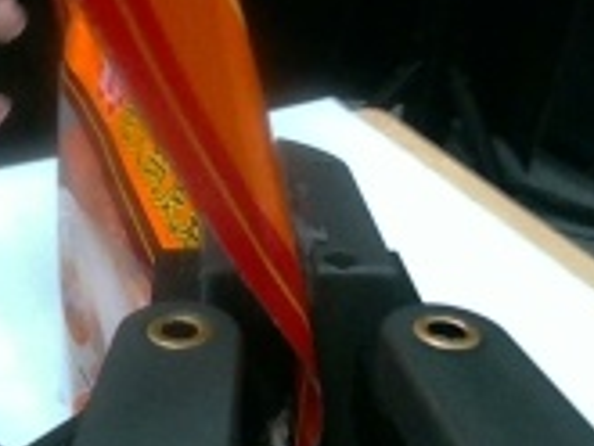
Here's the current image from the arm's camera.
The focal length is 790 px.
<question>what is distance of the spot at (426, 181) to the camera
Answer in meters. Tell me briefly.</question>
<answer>The spot at (426, 181) lies at roughly 0.715m from the camera.</answer>
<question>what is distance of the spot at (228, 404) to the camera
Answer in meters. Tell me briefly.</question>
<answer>The spot at (228, 404) lies at roughly 0.063m from the camera.</answer>
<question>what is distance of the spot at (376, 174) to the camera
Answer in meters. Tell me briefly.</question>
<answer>The spot at (376, 174) lies at roughly 0.714m from the camera.</answer>
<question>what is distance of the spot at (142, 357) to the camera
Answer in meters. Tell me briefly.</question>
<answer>The spot at (142, 357) lies at roughly 0.067m from the camera.</answer>
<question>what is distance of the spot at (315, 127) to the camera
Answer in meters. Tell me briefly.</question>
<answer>The spot at (315, 127) lies at roughly 0.772m from the camera.</answer>
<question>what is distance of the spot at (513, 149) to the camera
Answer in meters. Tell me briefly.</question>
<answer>The spot at (513, 149) lies at roughly 1.777m from the camera.</answer>
